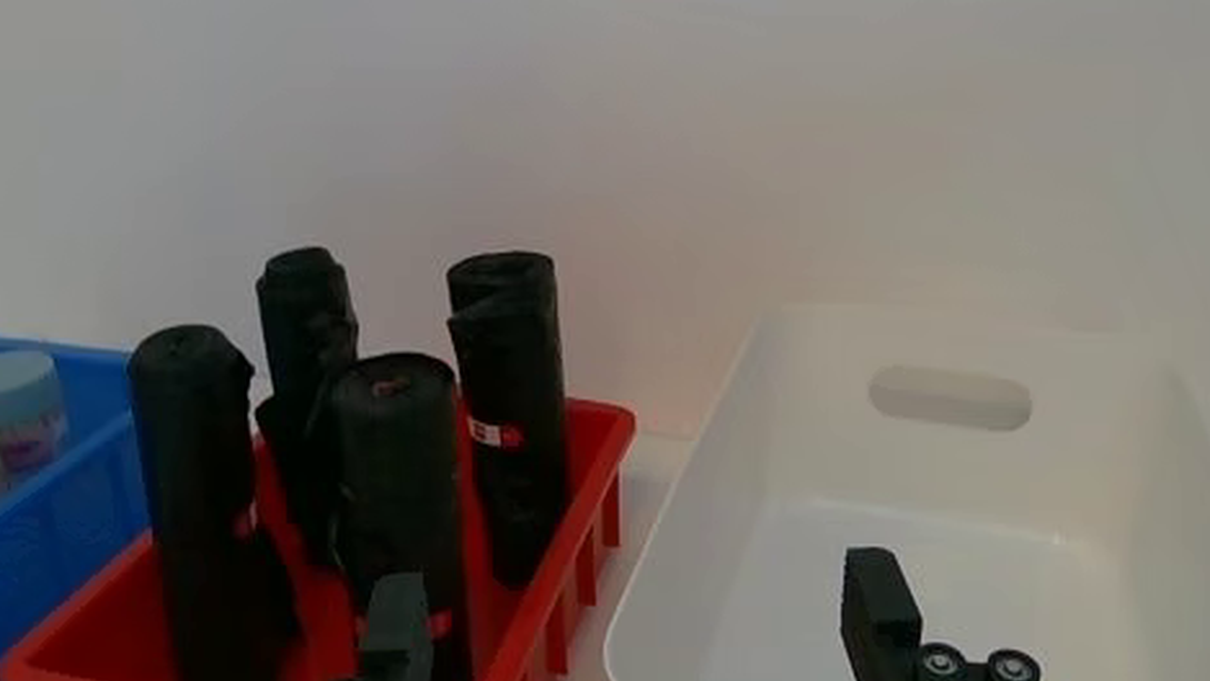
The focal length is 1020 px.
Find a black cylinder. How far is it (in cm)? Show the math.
Position in the image: (230, 604)
Edge pixels: (154, 525), (253, 508)
Size in pixels = sqrt((253 - 154)^2 + (525 - 508)^2) = 100 px
Actual size: about 3.6 cm
Depth = focal length * actual size / size in pixels = 1020 * 3.6 / 100 = 36.7 cm
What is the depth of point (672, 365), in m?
0.612
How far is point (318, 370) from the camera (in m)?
0.455
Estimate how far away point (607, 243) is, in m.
0.592
